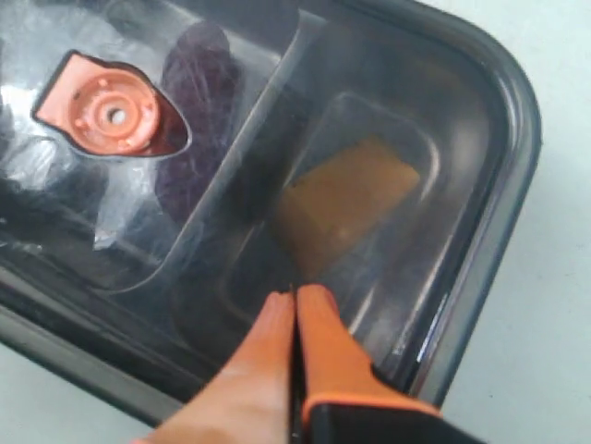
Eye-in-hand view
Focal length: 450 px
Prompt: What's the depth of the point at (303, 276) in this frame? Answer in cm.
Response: 20.7 centimetres.

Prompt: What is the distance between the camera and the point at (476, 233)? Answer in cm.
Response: 13.7 centimetres.

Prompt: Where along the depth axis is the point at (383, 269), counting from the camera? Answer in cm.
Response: 20.5 centimetres.

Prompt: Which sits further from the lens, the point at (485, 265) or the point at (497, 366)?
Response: The point at (497, 366).

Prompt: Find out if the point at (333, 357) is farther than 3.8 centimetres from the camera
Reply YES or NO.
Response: YES.

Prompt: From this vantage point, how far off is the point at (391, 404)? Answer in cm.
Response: 6.8 centimetres.

